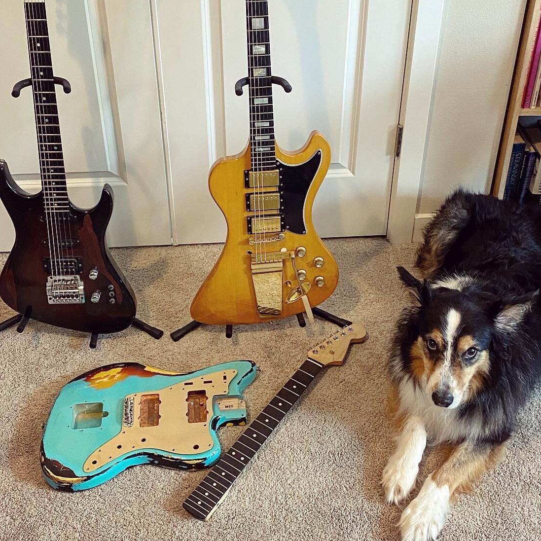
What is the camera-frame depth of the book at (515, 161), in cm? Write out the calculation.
Opposite edges: (519, 132), (506, 199)
True size parallel to the image plane: about 22.5 cm
Apparent size = sqrt((519 - 506)^2 + (199 - 132)^2) = 68 px
Focal length: about 640 px
Depth = focal length * true size / apparent size = 640 * 22.5 / 68 = 211.8 cm
